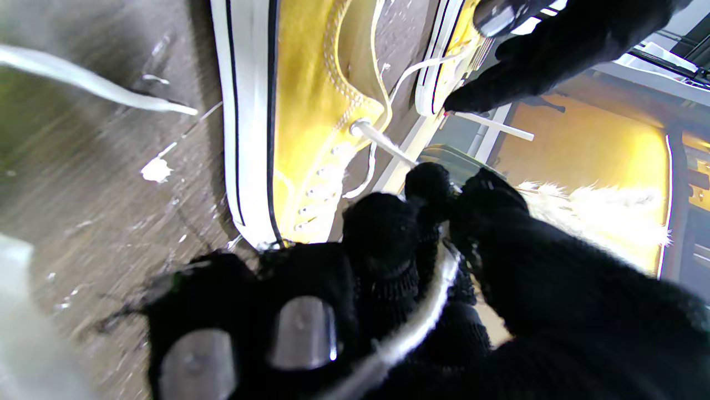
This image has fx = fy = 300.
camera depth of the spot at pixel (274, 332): 63 mm
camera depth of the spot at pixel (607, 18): 148 mm
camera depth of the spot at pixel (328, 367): 60 mm
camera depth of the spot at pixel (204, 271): 72 mm
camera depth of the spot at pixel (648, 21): 141 mm
